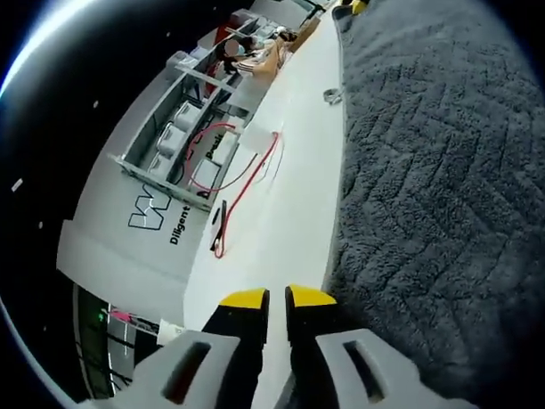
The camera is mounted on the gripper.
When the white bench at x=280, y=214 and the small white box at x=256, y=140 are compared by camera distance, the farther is the small white box.
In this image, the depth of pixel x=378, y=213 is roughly 8.7 cm.
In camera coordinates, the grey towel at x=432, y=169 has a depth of 6.3 cm.
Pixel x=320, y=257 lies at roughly 11.7 cm from the camera.
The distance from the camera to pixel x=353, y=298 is 7.8 cm.
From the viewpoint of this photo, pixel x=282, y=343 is 10.8 cm away.
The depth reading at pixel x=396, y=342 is 4.7 cm.
